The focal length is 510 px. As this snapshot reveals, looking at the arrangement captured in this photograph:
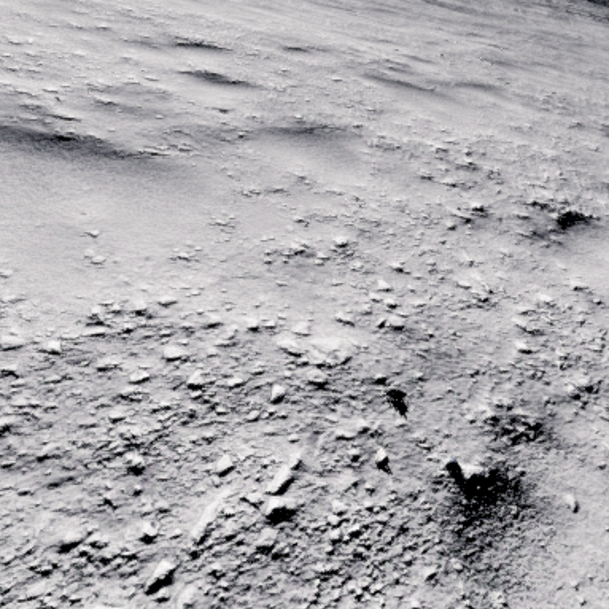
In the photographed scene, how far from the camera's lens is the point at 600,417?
2150 millimetres

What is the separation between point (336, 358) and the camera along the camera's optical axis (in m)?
2.10

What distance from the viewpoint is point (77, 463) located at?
1575 mm

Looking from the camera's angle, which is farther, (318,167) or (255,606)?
(318,167)

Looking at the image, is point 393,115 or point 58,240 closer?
point 58,240

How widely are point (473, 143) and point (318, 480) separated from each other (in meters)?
3.99

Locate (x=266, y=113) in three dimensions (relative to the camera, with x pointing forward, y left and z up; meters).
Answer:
(4.10, 0.30, 1.57)

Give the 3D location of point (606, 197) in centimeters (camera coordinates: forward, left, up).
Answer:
(429, -281, 98)

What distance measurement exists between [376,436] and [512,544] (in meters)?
0.54

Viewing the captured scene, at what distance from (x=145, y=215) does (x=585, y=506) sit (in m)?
2.28

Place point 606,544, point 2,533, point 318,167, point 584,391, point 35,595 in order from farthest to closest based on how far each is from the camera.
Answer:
point 318,167 → point 584,391 → point 606,544 → point 2,533 → point 35,595

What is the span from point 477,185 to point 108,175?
2.66 m

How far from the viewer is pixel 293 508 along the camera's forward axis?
1.58 m

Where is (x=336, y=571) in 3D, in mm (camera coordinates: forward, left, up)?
(1466, -99, -703)

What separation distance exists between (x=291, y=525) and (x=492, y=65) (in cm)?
894

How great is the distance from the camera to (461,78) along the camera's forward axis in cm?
695

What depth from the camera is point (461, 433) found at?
193 cm

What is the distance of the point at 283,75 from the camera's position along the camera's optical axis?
5057 millimetres

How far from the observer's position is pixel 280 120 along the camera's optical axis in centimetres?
406

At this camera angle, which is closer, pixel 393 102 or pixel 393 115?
pixel 393 115

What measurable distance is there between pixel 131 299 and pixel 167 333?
23 cm

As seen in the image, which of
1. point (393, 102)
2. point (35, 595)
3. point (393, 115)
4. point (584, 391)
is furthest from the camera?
point (393, 102)

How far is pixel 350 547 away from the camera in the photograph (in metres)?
1.52
